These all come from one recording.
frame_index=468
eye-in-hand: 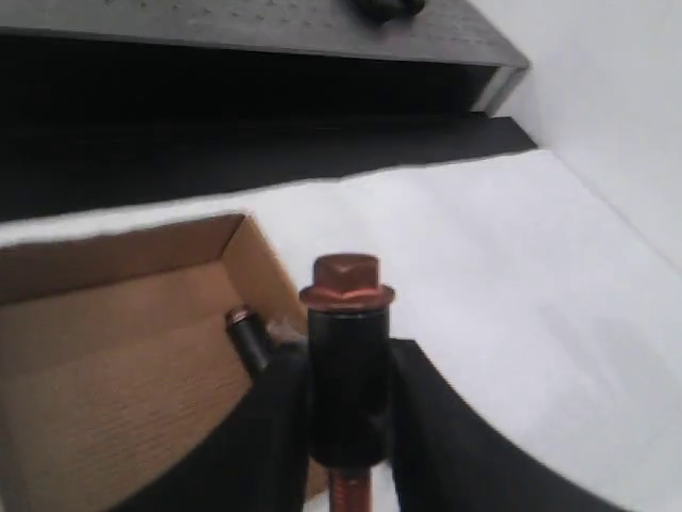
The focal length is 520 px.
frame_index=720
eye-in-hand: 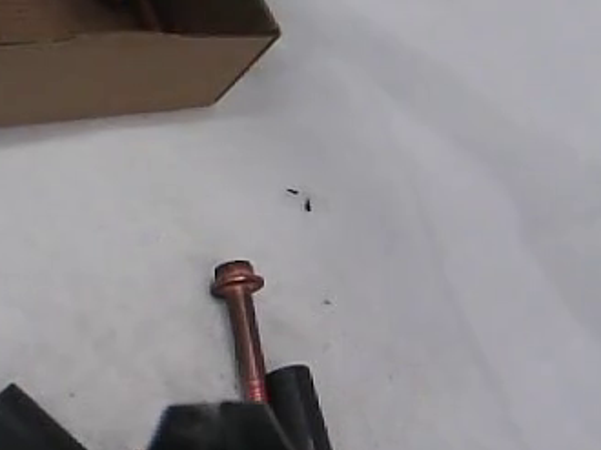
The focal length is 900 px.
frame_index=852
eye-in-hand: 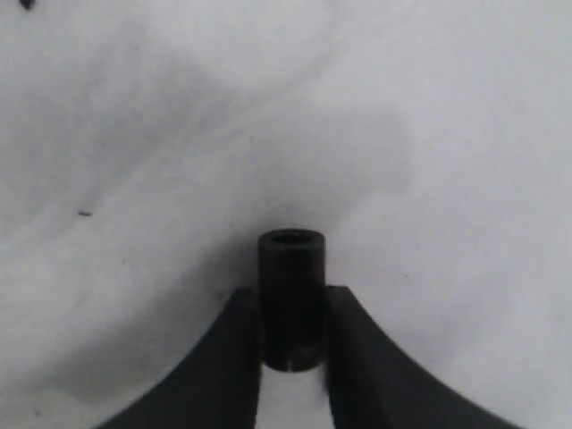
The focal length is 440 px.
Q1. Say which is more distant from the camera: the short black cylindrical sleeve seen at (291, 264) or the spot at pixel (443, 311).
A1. The farther one is the spot at pixel (443, 311).

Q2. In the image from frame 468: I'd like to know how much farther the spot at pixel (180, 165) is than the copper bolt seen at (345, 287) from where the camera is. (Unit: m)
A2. It's 0.255m farther away.

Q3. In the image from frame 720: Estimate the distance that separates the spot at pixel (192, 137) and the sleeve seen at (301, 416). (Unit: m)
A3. I'd say 0.126m.

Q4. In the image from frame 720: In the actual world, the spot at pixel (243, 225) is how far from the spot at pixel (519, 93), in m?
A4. Around 0.274m, point to point.

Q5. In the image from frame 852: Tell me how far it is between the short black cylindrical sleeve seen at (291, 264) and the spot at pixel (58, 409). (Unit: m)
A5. Best guess: 0.066m.

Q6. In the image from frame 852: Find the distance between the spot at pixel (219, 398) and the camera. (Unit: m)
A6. It's roughly 0.069m from the lens.

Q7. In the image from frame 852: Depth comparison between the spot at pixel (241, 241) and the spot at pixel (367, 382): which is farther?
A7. The spot at pixel (241, 241) is farther.

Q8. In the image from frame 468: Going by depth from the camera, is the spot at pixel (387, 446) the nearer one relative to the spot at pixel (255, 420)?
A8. no

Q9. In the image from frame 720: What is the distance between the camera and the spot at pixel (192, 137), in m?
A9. Around 0.373m.

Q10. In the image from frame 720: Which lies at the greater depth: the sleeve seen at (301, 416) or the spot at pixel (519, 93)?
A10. The spot at pixel (519, 93), I'd say.

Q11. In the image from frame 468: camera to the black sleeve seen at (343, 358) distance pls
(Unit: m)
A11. Approximately 0.103m.

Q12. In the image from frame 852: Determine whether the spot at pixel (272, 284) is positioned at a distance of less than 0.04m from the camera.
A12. no

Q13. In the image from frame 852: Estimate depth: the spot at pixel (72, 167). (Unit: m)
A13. Roughly 0.101m.

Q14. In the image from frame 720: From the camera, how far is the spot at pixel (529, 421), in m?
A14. Its depth is about 0.419m.

